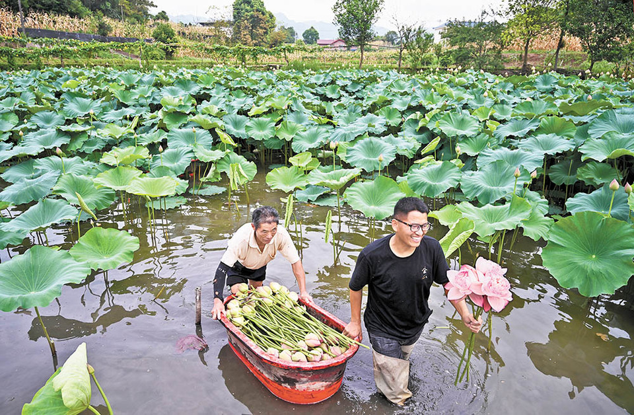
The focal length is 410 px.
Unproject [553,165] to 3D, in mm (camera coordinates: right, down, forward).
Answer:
(2971, -528, 5133)

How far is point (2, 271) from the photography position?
2.70 metres

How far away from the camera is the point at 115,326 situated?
327 cm

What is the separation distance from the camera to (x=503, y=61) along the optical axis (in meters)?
21.3

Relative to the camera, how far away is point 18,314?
3396mm

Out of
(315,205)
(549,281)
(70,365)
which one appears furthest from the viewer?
(315,205)

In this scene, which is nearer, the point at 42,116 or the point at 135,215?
the point at 135,215

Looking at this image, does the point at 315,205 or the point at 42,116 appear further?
the point at 42,116

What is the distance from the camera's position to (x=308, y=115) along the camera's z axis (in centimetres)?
749

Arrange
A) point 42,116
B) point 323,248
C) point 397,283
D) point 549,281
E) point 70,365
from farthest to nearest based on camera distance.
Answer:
point 42,116 → point 323,248 → point 549,281 → point 397,283 → point 70,365

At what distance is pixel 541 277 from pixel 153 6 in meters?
63.3

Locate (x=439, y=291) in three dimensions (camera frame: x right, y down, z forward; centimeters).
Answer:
(115, 79, 383)

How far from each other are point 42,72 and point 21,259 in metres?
13.6

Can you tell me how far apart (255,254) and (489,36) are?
68.7 ft

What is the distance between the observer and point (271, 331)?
2.68 m

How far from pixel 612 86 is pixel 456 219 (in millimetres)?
7365

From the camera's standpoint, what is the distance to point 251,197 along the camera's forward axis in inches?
245

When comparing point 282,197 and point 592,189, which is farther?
point 282,197

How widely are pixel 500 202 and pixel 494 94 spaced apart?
14.1 ft

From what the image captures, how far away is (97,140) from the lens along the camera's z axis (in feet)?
22.2

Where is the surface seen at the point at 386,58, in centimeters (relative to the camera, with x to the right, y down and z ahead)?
(537, -1149, 3145)

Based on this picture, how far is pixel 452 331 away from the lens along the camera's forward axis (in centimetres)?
325

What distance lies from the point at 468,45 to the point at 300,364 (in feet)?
78.9
